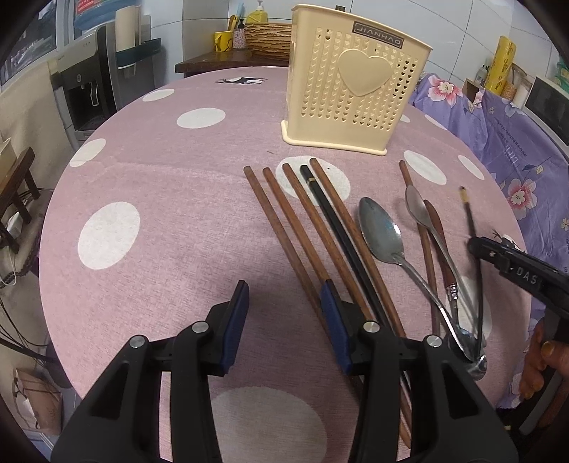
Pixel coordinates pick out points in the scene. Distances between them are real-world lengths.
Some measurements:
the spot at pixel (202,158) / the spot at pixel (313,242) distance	14.0 cm
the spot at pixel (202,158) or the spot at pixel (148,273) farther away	the spot at pixel (202,158)
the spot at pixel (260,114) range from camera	27.3 cm
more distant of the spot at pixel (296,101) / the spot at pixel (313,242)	the spot at pixel (296,101)
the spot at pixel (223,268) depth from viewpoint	13.6 cm
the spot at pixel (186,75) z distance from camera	62.2 cm
